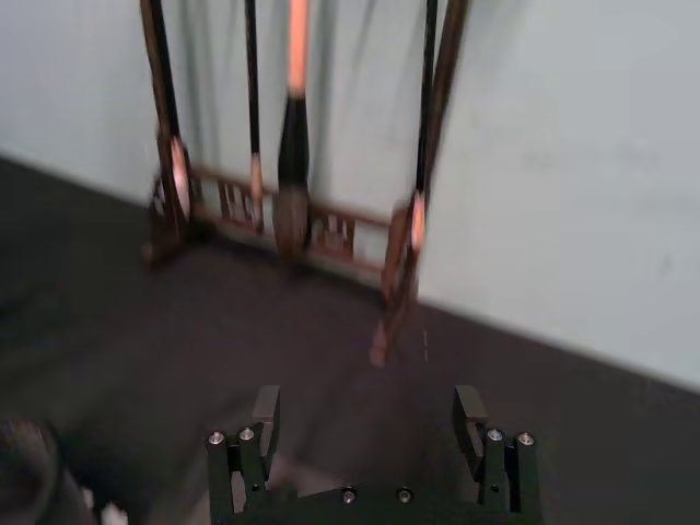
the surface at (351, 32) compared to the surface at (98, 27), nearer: the surface at (351, 32)
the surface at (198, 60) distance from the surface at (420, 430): 39 cm
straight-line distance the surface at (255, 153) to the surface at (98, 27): 28 cm
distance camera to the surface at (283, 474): 28 cm
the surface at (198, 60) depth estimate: 42 cm
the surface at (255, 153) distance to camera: 36 cm
